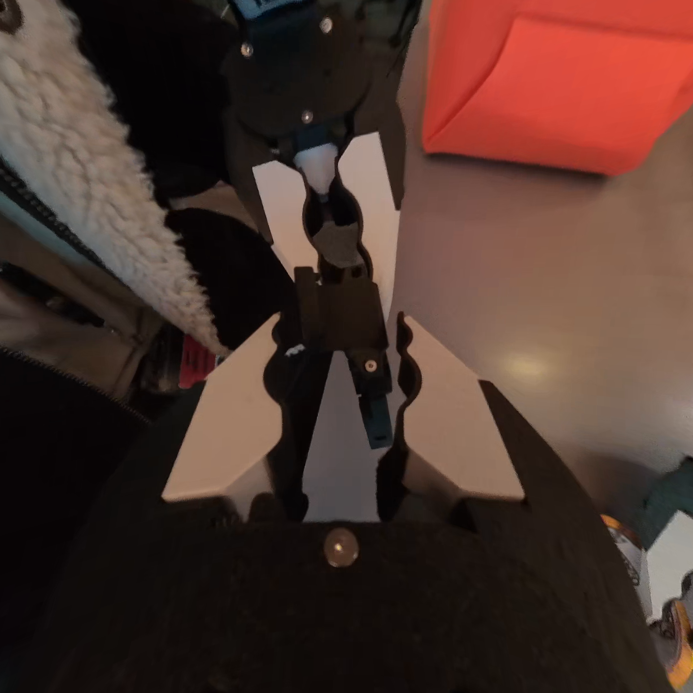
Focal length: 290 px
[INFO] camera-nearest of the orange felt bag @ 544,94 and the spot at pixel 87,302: the spot at pixel 87,302
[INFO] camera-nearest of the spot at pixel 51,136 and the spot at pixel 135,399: the spot at pixel 51,136
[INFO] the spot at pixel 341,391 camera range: 29.4 centimetres
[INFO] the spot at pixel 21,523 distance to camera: 16.5 centimetres
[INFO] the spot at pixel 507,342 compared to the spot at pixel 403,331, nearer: the spot at pixel 403,331
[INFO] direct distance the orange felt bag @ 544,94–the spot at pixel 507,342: 27.3 centimetres
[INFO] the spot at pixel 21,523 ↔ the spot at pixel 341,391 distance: 22.9 centimetres
